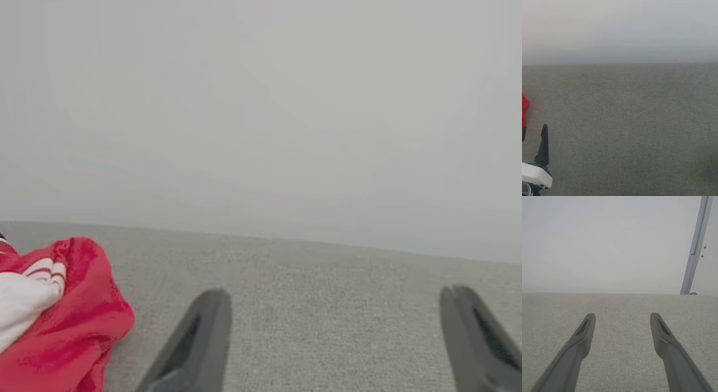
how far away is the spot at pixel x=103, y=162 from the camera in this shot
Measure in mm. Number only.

615

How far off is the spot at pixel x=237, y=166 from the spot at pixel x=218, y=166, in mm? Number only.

21

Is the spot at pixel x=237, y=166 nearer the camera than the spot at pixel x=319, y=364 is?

nope

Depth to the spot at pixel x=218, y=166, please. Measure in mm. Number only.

608

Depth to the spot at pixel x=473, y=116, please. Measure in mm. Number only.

565

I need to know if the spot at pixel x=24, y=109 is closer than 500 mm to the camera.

nope

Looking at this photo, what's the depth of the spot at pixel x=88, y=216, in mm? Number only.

644

